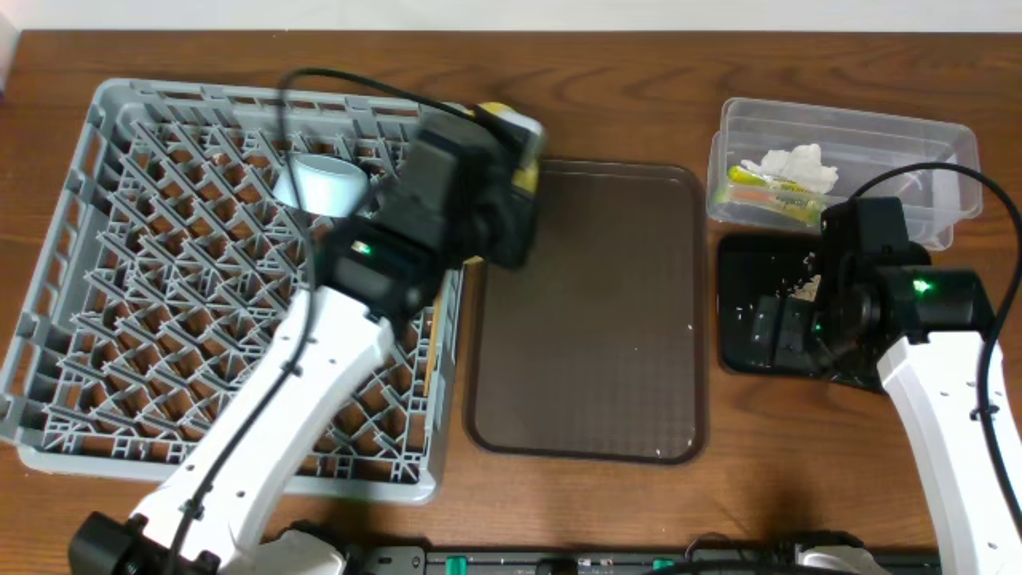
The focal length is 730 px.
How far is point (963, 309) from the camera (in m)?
0.488
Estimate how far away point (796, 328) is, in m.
0.678
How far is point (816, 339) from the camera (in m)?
0.643
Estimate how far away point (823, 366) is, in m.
0.663
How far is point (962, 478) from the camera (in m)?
0.436
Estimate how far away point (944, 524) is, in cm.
45.1
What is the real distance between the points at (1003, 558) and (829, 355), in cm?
24.0
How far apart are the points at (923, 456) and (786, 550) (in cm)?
27.1
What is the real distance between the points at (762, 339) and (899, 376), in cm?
21.0
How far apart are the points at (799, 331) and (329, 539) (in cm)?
48.6
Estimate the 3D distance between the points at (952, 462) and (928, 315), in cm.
9.8
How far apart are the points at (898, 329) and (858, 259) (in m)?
0.096
